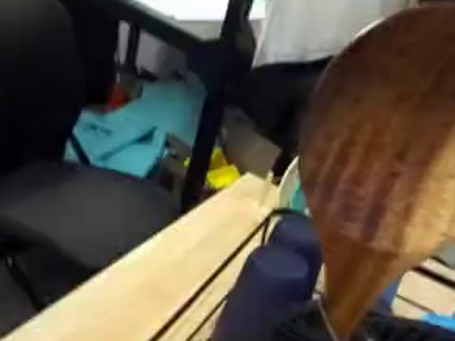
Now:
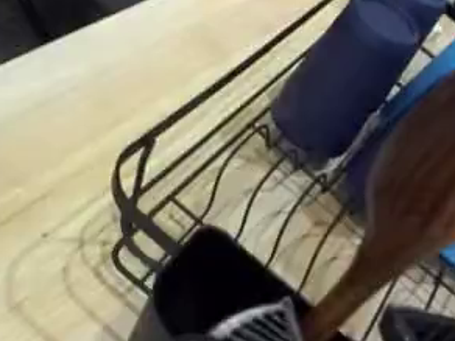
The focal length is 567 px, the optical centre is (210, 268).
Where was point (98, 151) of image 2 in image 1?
out of view
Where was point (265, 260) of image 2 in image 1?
out of view
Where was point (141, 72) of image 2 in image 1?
[100, 331]
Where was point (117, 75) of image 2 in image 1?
[80, 338]
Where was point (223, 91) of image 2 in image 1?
[171, 331]
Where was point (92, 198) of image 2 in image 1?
out of view
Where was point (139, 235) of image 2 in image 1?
out of view
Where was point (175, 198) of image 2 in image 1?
out of view
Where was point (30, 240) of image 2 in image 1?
out of view
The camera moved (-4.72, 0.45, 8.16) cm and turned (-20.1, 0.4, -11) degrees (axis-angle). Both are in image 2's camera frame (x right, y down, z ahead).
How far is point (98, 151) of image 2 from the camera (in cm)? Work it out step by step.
Same point in image 1: out of view, so can't triangulate
Depth by eye ~ 40.3 cm
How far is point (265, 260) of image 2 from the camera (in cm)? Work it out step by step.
Same point in image 1: out of view, so can't triangulate
Depth by eye ~ 40.8 cm
